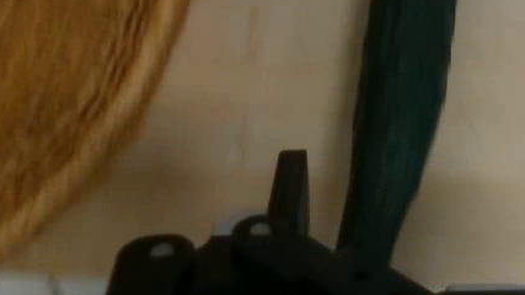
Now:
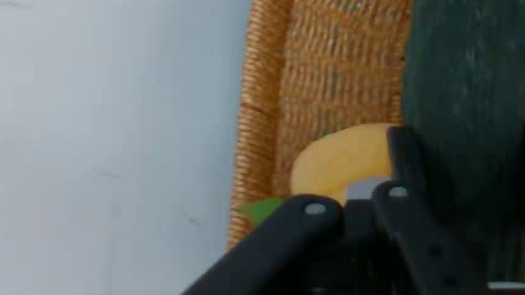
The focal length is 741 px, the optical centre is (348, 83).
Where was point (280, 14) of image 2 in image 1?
out of view
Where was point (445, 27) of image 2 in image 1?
out of view
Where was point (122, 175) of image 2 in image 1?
out of view
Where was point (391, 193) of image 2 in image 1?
on the gripper
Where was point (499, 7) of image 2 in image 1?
out of view
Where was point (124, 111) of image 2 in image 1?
out of view
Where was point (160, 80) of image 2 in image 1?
out of view
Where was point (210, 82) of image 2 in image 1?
out of view
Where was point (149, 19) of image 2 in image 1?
out of view
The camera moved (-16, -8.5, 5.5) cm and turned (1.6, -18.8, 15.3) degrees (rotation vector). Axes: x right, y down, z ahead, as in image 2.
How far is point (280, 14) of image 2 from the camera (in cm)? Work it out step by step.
Same point in image 1: out of view, so can't triangulate
Estimated depth ≈ 33.6 cm
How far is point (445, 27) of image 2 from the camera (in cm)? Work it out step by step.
Same point in image 1: out of view, so can't triangulate
Estimated depth ≈ 18.2 cm
